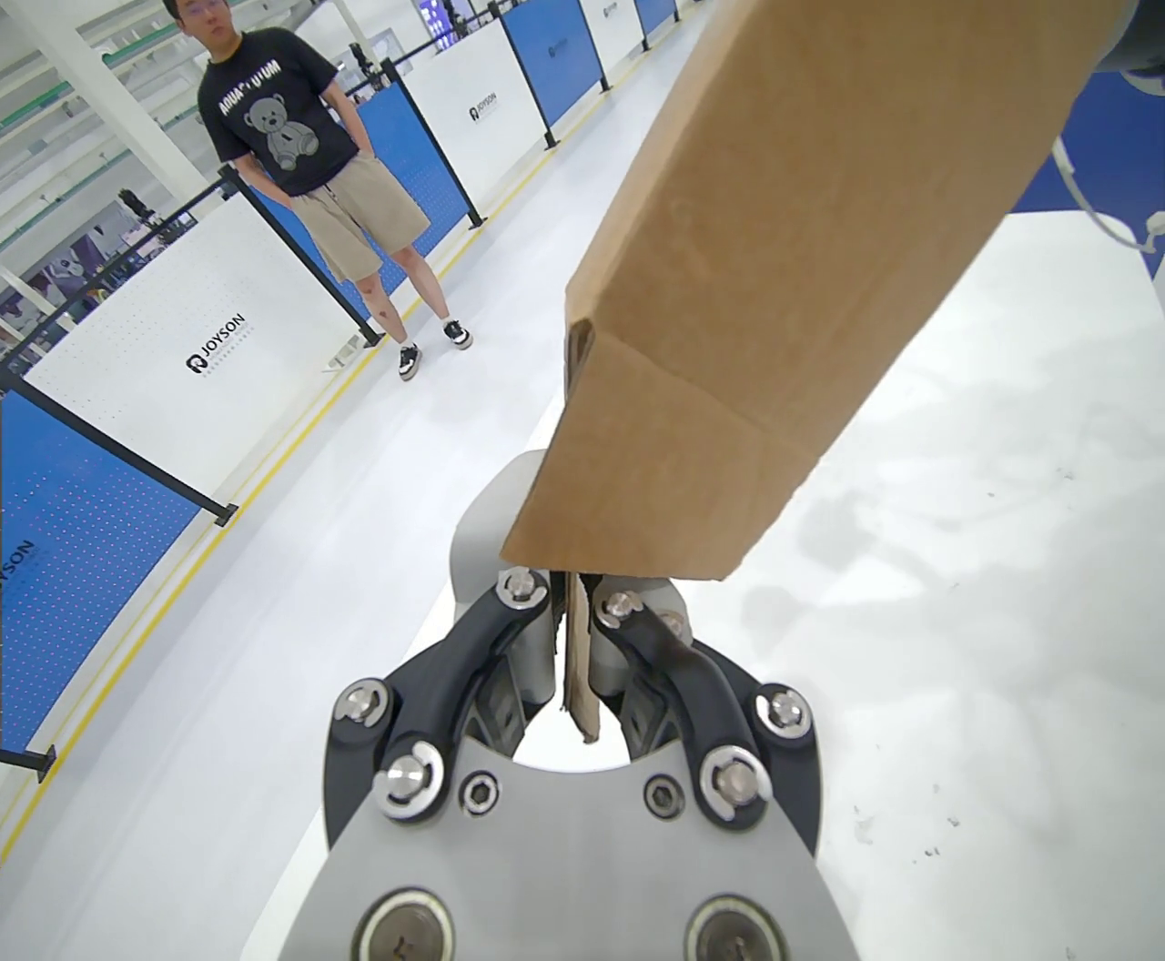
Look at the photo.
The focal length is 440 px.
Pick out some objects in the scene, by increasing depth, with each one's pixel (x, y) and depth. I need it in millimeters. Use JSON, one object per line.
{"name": "white barrier panel", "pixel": [191, 361], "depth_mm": 2082}
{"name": "blue barrier panel", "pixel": [396, 134], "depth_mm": 2791}
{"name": "white barrier panel", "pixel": [474, 96], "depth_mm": 3226}
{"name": "blue barrier panel", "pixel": [552, 40], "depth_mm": 3642}
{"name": "white barrier panel", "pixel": [615, 26], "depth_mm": 4181}

